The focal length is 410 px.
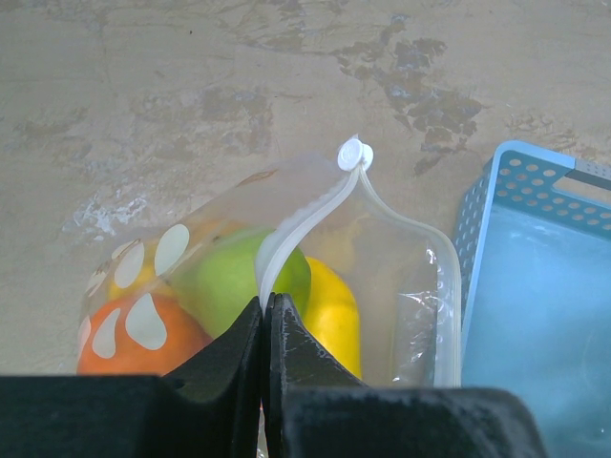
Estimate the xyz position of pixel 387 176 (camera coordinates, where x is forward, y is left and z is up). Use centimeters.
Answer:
(41.2, -8.1, 5.3)

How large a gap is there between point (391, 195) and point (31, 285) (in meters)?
0.34

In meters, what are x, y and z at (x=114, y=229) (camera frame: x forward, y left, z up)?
(0.375, 0.178, -0.001)

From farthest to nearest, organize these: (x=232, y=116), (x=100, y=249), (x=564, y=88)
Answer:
1. (x=564, y=88)
2. (x=232, y=116)
3. (x=100, y=249)

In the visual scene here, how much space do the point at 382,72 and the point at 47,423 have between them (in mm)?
472

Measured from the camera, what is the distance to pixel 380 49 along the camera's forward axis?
461 millimetres

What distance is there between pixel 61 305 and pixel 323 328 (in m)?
0.24

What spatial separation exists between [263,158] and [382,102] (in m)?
0.14

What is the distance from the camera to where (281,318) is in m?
0.11

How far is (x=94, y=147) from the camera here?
399 millimetres

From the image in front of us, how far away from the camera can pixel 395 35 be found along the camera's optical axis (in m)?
0.47

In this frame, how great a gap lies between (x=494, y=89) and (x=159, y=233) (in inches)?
15.15

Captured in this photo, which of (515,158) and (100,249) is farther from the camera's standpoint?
(100,249)

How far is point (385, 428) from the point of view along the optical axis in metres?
0.03

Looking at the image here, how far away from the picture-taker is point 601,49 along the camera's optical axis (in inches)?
19.05

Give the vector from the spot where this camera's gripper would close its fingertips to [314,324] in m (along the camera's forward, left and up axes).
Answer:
(0.109, -0.017, -0.034)

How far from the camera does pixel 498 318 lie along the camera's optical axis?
0.37 meters

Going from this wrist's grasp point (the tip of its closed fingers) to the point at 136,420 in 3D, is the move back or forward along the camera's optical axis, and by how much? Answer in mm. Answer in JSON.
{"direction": "back", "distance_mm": 117}

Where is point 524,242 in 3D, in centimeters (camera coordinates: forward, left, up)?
(39.8, -21.1, -1.3)

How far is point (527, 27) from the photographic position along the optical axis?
0.49 meters

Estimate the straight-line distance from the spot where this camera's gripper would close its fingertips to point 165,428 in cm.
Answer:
11.4

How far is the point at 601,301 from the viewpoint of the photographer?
0.39 metres

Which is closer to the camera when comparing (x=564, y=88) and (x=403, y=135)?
(x=403, y=135)

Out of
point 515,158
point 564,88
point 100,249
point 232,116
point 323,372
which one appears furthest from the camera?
point 564,88

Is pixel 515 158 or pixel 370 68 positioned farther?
pixel 370 68

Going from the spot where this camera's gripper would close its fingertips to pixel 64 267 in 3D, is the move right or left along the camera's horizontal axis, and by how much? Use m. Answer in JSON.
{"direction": "left", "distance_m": 0.205}

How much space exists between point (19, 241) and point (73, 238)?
49 mm
